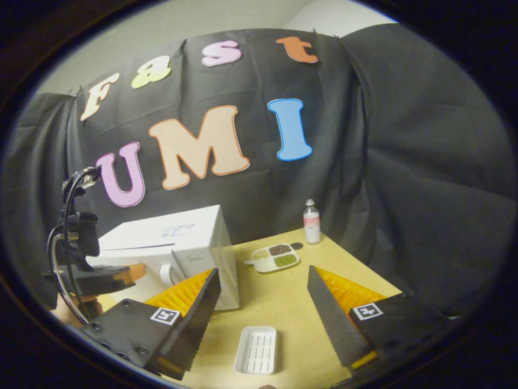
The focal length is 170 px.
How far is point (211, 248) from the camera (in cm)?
30.8
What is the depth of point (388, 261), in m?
0.742
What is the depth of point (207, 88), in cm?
54.9
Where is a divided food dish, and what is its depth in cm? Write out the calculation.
Position in the image: (275, 256)
Edges: (250, 264), (297, 252)
Size in pixels = √((297 - 250)² + (264 - 252)²) = 49 px
True size ≈ 17.0 cm
Depth = focal length · true size / size in pixels = 170 · 17.0 / 49 = 59.0 cm
